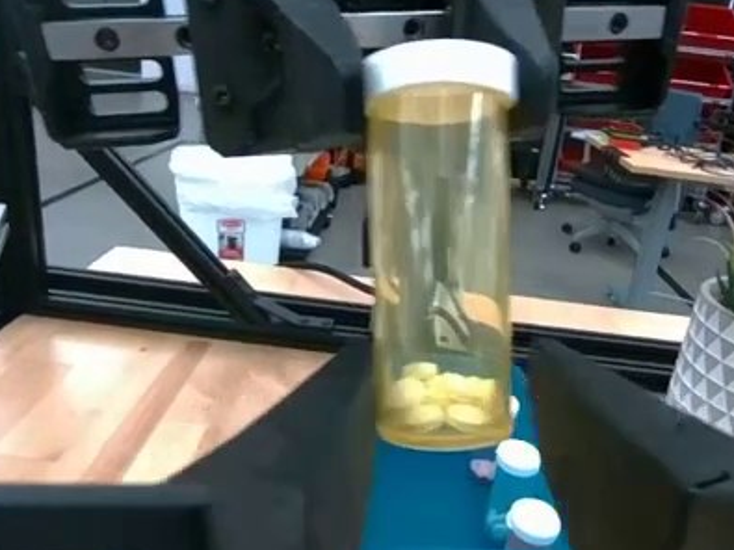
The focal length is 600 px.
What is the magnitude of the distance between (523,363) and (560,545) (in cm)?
25.2

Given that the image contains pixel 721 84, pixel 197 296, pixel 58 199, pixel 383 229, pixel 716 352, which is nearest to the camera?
pixel 383 229

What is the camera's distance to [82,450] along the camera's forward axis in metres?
0.42

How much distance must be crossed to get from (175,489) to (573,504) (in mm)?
65

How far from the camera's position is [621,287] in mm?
2958

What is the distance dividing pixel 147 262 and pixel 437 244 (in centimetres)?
63.5

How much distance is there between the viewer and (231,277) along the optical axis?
55.4 cm

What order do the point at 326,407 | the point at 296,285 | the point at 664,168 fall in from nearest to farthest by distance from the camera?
the point at 326,407 < the point at 296,285 < the point at 664,168

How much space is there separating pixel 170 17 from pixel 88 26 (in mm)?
21

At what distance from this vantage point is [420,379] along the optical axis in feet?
0.32

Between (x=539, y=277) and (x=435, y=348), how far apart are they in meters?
3.00

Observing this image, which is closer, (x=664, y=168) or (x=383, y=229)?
(x=383, y=229)

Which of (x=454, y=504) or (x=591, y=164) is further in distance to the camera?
(x=591, y=164)

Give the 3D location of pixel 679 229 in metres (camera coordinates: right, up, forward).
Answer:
(1.961, 0.286, 3.670)

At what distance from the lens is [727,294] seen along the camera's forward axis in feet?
1.45

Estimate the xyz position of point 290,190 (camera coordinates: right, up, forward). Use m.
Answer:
(-0.287, 0.323, 2.299)

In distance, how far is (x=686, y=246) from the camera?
137.41 inches

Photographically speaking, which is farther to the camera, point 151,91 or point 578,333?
point 578,333

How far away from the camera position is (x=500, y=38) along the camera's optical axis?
0.360 feet

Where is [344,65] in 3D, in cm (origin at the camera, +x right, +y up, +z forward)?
(-0.4, 3.4, 9.7)

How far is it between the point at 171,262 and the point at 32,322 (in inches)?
6.27

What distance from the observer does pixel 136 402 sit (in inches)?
18.60

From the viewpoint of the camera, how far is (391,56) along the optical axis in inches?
3.81
